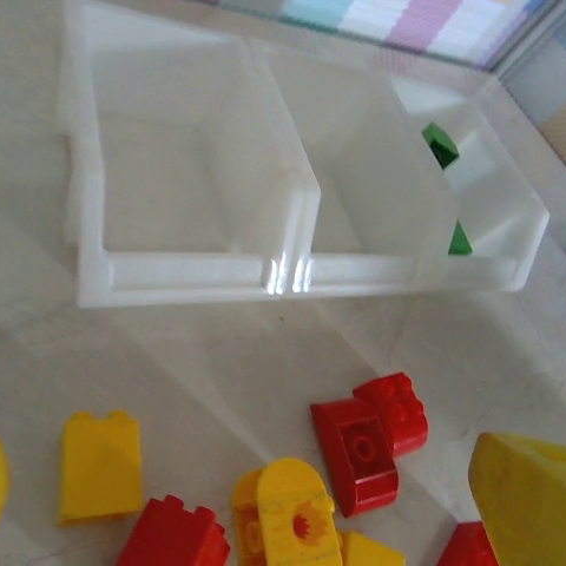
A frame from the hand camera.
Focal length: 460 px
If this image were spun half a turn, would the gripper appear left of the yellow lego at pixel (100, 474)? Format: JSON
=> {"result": "yes"}
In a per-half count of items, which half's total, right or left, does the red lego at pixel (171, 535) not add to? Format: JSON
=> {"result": "right"}
